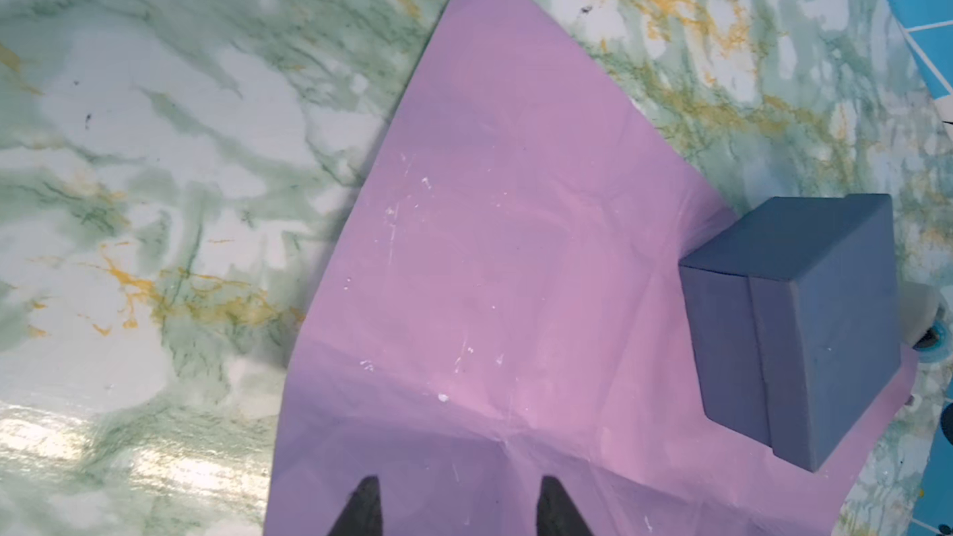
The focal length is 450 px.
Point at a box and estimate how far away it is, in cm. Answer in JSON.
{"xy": [791, 282], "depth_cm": 25.8}
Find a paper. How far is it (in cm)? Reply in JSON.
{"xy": [494, 361], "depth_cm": 25.2}
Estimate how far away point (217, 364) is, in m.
0.186
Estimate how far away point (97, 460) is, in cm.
16.9
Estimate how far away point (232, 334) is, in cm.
18.7
